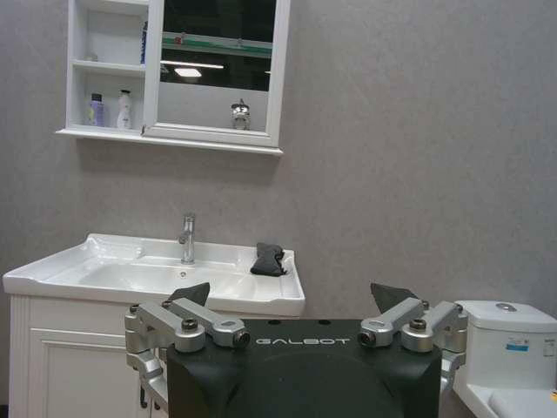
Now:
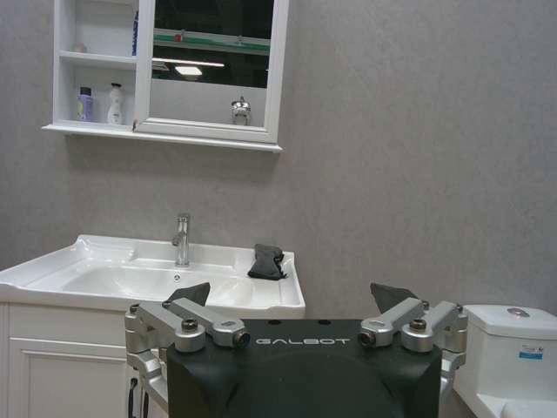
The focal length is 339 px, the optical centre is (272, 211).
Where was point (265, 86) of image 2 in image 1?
[264, 90]
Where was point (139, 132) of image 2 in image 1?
[148, 137]
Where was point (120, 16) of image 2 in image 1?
[129, 26]
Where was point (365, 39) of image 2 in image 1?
[361, 48]
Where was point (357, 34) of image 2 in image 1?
[353, 44]
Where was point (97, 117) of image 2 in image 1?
[107, 122]
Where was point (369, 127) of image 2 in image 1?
[365, 132]
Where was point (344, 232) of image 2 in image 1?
[341, 232]
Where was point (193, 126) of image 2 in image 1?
[199, 131]
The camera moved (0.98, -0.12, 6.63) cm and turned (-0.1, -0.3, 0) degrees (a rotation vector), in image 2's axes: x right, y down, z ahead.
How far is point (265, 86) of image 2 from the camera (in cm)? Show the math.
Same point in image 1: (264, 90)
Lens distortion: small
With the camera's turn undone = (264, 90) rotated by (0.1, 0.3, 0) degrees = (266, 89)
Parallax in y = 89 - 86 = 3 px, too small to triangulate
Estimated depth ≈ 112.3 cm
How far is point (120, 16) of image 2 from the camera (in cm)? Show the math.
Same point in image 1: (129, 26)
Lens distortion: small
With the camera's turn undone = (129, 26) rotated by (0.1, 0.3, 0) degrees = (131, 26)
Parallax in x = 131 - 120 = 11 px
Pixels from centre = 131 - 272 = -141 px
Depth = (focal length · move right - pixels from centre · move ahead) / parallax = (339 · 0.98 - (-141) · 6.63) / 11 = (332.22 - (-934.83)) / 11 = 1267.05 / 11 = 115.2 cm
